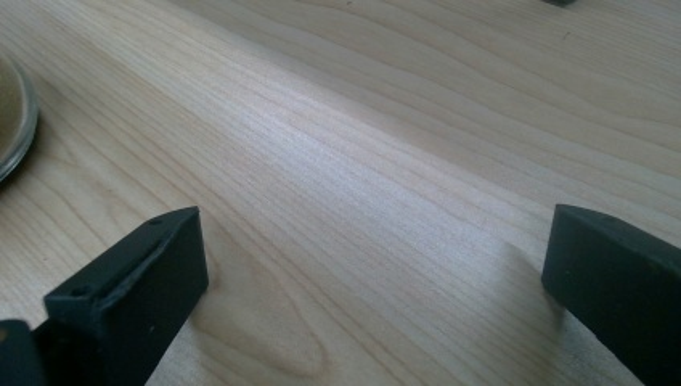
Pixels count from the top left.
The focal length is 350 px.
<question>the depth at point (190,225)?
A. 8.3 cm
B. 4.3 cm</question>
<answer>A</answer>
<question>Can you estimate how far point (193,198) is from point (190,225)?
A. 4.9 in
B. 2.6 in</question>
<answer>B</answer>
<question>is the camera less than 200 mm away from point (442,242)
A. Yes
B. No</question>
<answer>A</answer>
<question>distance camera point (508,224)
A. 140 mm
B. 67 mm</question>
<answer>A</answer>
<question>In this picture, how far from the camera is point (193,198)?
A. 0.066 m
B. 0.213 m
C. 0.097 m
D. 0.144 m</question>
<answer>D</answer>
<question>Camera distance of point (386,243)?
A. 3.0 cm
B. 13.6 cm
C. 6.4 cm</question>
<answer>B</answer>
